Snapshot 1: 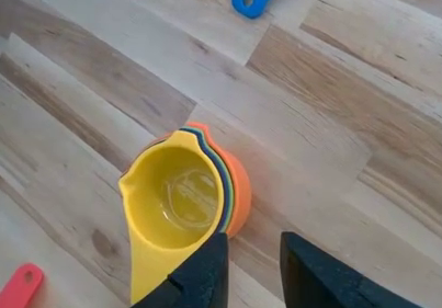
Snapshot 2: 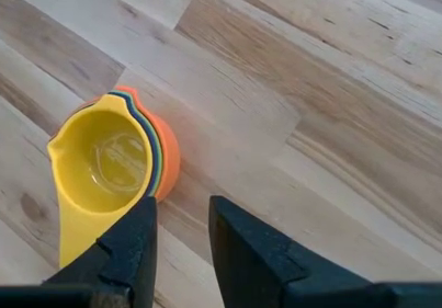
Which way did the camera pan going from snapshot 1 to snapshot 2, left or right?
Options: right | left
right
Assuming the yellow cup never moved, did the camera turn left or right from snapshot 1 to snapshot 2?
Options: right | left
right
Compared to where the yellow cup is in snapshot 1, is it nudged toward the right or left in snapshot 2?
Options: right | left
left
